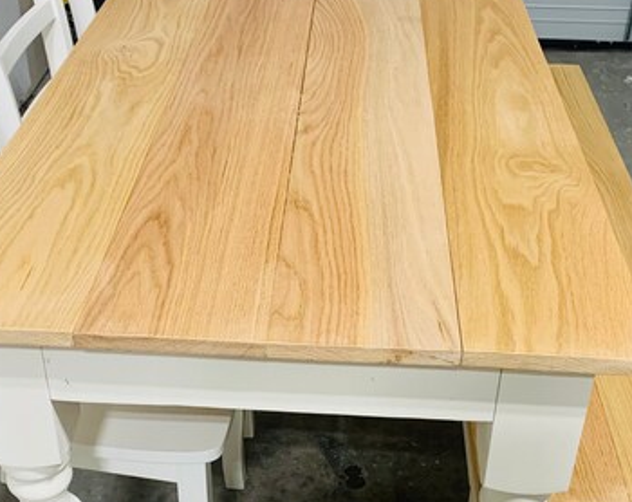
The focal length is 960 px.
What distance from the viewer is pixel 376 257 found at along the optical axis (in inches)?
40.6

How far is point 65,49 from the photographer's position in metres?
1.83

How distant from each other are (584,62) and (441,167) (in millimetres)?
2648

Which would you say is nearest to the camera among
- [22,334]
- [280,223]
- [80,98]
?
[22,334]

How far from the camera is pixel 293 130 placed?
1.29 metres

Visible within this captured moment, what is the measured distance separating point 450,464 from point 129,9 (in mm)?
1031

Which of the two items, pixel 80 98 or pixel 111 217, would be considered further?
pixel 80 98

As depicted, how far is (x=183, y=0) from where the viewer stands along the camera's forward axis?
1.71 meters

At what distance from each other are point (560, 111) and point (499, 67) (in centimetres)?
16

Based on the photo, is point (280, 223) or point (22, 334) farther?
point (280, 223)

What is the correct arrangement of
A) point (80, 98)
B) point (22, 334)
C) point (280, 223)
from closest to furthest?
point (22, 334)
point (280, 223)
point (80, 98)

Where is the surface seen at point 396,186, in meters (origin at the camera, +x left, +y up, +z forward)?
(-0.10, 0.08, 1.16)

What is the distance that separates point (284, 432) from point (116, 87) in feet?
2.76

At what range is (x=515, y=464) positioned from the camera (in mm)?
1000

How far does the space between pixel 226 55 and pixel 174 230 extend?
0.51 metres

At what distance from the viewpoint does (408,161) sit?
122 cm

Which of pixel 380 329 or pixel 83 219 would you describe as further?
pixel 83 219

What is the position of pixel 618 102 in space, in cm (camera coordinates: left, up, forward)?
(-103, 50, 335)

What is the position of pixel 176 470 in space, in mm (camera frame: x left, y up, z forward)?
(186, -291, 1250)

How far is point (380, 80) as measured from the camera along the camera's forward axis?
143 cm

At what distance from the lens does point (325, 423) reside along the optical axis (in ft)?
6.46

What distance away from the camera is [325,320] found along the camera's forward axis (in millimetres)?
934

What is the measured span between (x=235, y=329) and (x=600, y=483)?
1.89 ft
